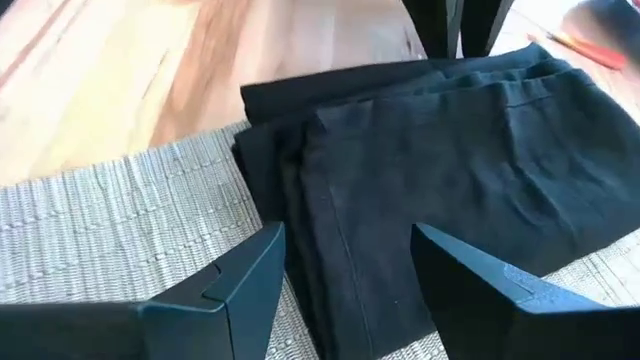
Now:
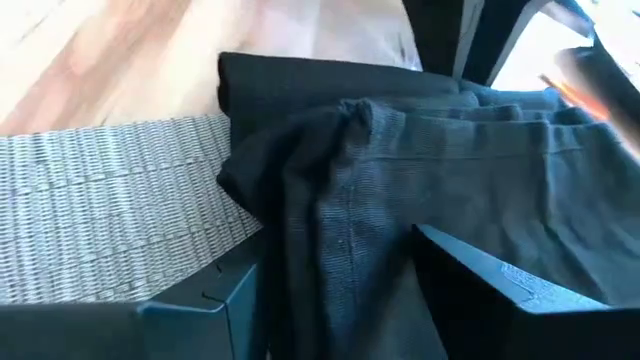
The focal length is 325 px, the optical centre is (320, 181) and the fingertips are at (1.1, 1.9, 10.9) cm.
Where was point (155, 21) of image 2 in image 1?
[221, 64]
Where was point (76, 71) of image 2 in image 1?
[178, 109]
